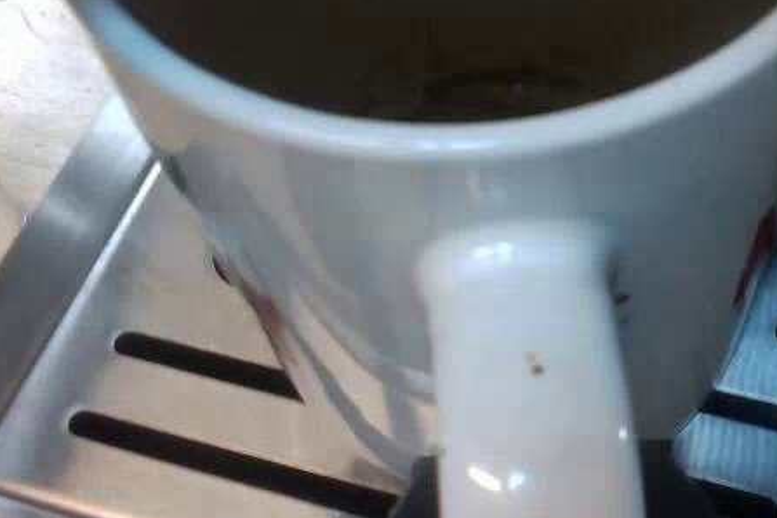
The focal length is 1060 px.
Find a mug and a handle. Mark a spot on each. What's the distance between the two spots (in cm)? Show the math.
Mug: at (376, 46), depth ≈ 16.2 cm
Handle: at (543, 510), depth ≈ 8.1 cm
Offset across the image ≈ 5.9 cm
Depth offset = 16.2 - 8.1 = 8.1 cm
Distance = √(offset across the image² + depth offset²) = √(5.9² + 8.1²) = 10.0 cm
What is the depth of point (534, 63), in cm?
17.4
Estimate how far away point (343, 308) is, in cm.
11.0
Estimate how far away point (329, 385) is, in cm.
13.8
